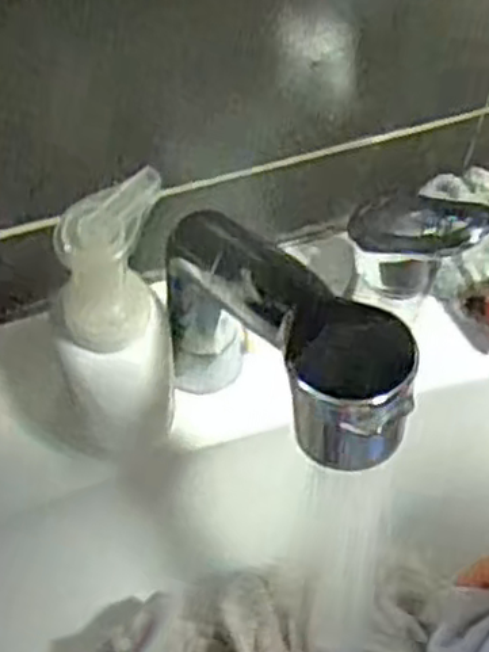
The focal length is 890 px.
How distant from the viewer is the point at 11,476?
0.531m

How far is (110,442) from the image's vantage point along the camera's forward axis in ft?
1.540

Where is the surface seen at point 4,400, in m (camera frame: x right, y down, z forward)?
(-0.141, 0.044, 0.515)

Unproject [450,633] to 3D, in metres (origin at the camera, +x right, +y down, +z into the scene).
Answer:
(0.117, 0.173, 0.487)

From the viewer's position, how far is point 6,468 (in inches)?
20.71

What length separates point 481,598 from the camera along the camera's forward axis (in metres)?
0.493

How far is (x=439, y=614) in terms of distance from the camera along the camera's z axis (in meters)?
0.494

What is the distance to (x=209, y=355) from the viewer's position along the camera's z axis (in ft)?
1.694

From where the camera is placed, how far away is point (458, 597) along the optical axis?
19.58 inches

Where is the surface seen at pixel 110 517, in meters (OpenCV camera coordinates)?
(-0.087, 0.123, 0.560)

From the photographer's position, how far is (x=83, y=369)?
44.2cm

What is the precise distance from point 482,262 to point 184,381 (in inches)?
7.47

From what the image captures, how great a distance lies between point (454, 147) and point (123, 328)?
269 millimetres

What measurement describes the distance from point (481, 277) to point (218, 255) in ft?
0.675

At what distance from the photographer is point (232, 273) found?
0.401 metres

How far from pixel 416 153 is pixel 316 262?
0.090 m
